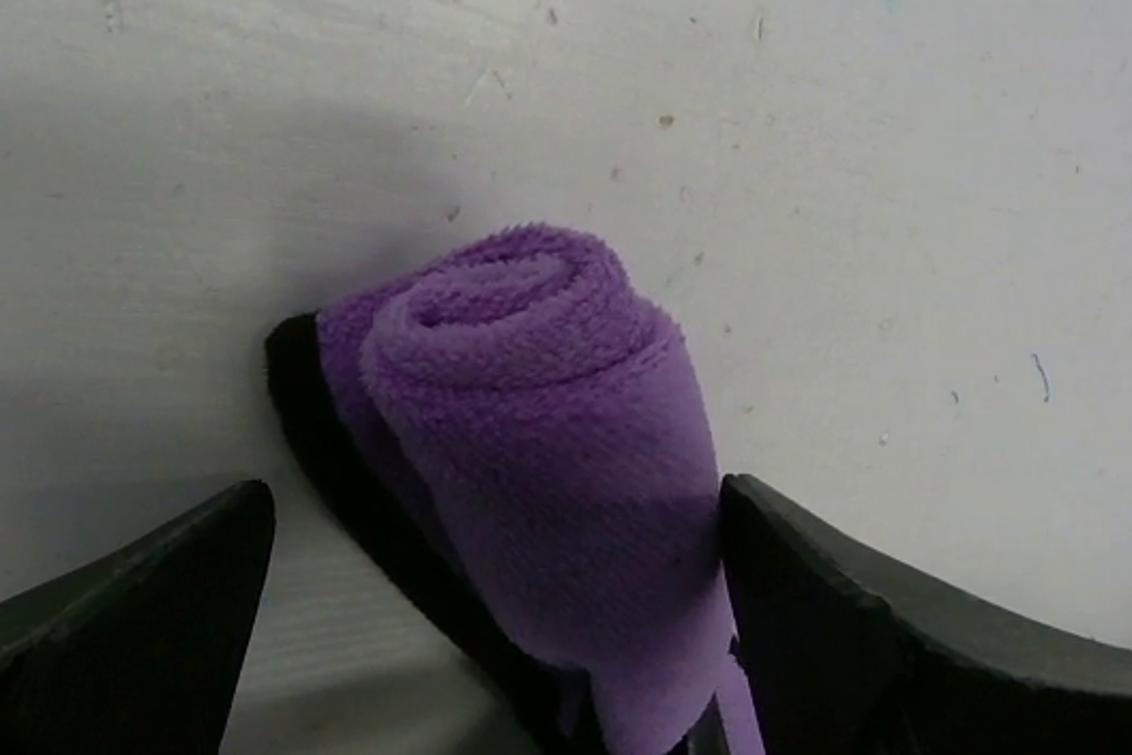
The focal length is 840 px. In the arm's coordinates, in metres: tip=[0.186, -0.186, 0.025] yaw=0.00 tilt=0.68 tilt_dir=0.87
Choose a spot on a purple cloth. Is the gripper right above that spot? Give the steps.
Purple cloth: at (519, 397)
Where the gripper would land: (495, 490)
Gap right in the picture ≈ -0.007 m (as if seen from straight overhead; perspective puts the point's pixel right of the landing spot)
Gap up in the picture ≈ 0.028 m
Picture right, in the arm's axes = (cos(yaw), sin(yaw)) = (cos(0.00), sin(0.00)) = (1.000, 0.000)
Picture up, in the arm's axes = (-sin(yaw), cos(yaw)) = (0.000, 1.000)
Move = gap right · picture right + gap up · picture up = -0.007 · (1.000, 0.000) + 0.028 · (0.000, 1.000) = (-0.007, 0.028) m
New position = tip + move = (0.186, -0.186) + (-0.007, 0.028) = (0.179, -0.158) m
Distance to move = √((-0.007)² + 0.028²) = 0.029 m
Lined up (within 0.02 m)? 0.029 ≥ 0.02, so no
